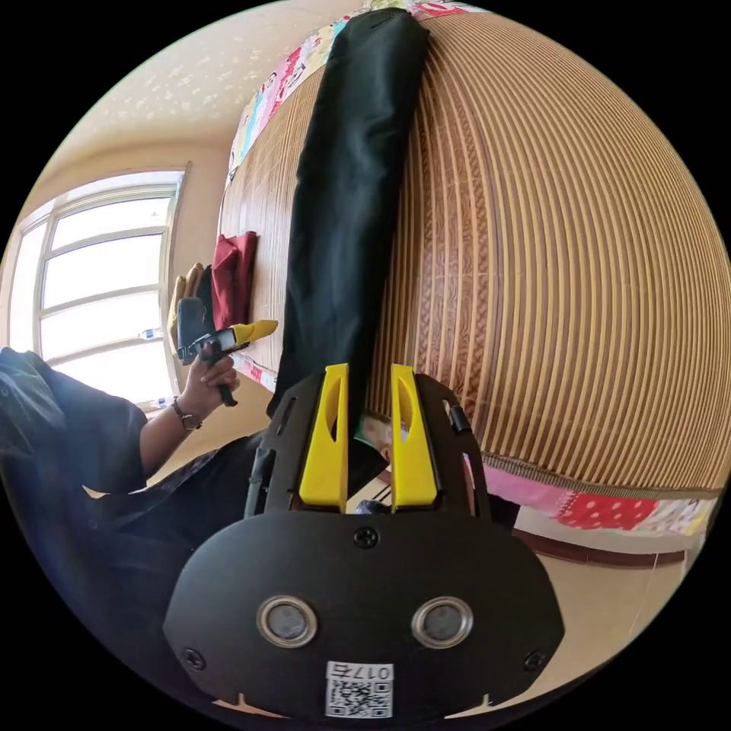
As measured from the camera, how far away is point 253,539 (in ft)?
0.14

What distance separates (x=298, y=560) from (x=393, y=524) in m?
0.03

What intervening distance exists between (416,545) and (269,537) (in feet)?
0.12

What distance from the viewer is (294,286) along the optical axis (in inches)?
12.33

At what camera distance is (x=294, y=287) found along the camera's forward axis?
314 mm

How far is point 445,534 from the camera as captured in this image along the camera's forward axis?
0.04 meters

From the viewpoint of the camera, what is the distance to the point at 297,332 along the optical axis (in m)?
0.33

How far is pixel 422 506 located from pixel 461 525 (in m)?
0.01

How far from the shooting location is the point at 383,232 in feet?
0.65

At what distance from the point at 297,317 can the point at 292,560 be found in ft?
1.10

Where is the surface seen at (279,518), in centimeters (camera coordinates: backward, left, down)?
(-4.8, 2.4, 3.8)

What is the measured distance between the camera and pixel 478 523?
4.6 centimetres

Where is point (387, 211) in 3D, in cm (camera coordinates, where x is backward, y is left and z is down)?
(-18.8, -2.1, -17.5)

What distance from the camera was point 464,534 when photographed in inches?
1.72

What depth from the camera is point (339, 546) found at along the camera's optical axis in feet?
0.14

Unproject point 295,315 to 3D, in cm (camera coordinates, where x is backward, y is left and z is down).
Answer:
(-33.1, 11.9, -9.9)

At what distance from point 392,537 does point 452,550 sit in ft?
0.05
